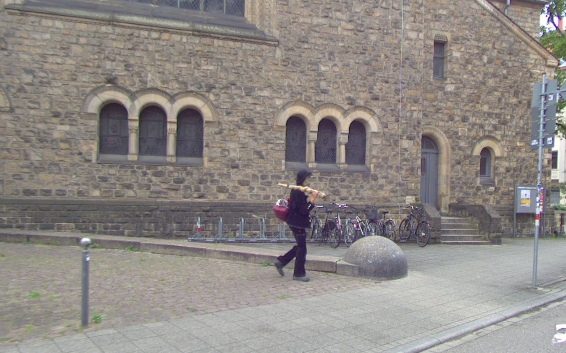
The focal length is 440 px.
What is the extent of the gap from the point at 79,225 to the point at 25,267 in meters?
5.07

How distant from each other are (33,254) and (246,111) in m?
6.93

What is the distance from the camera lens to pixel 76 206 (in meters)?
12.0

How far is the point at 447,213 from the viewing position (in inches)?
634

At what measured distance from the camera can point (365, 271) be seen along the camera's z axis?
815 centimetres

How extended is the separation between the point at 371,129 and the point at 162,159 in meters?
6.58

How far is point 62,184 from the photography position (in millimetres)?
12069

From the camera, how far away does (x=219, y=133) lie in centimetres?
1313

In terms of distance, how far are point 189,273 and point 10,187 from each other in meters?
6.98

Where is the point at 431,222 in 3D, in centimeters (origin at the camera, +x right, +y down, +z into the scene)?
(455, 135, 1340)

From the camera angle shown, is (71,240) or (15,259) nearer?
(15,259)

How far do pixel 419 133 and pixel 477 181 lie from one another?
11.8ft

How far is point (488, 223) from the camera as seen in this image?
1413 centimetres

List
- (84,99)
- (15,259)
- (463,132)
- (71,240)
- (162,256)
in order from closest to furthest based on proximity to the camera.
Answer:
(15,259) < (162,256) < (71,240) < (84,99) < (463,132)

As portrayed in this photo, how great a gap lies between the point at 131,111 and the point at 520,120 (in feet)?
46.4

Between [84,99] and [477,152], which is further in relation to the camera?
[477,152]

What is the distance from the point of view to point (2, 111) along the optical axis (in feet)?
38.6

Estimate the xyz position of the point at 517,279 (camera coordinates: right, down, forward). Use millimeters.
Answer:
(4385, 1857, 8083)

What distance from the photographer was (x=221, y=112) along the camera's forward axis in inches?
520

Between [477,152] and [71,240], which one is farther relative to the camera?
[477,152]

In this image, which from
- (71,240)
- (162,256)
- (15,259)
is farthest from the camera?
(71,240)

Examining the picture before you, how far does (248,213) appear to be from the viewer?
13109 millimetres

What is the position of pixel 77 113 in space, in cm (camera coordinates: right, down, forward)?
(-549, -160, 1221)
